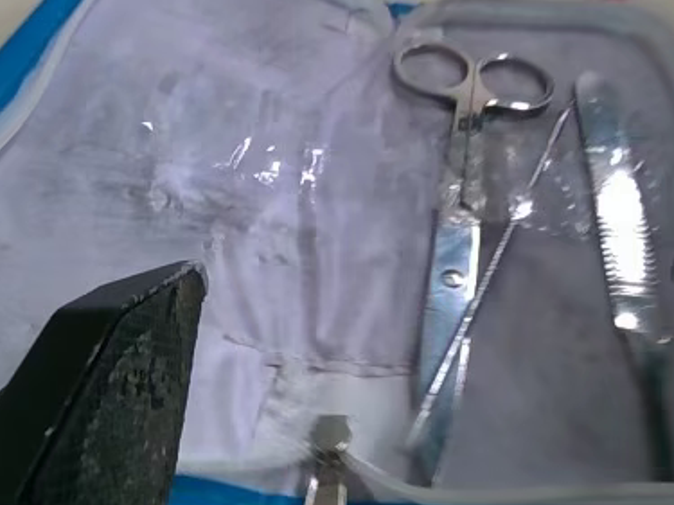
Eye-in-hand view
Compute the norm of the vector from the spot at <308, 448> to the spot at <286, 500>. (Unit: cm) Leave out the unit.
0.9

So how far away from us is the spot at <450, 42> in this picture (cm)? Leave out the unit.
19.6

Distance of the spot at <286, 500> from the lens (cm)? Leave out the unit.
11.3

From this vantage point, how far off is the spot at <450, 353> (cm)? Leave out the unit.
13.1

depth of the spot at <308, 448>
(Unit: cm) Leave out the unit.
11.9

Camera-to-spot at <232, 229> range (cm)? Leave out the unit.
14.6

Depth-wise, the spot at <142, 26> or the spot at <360, 405>: which comes first?
spot at <360, 405>

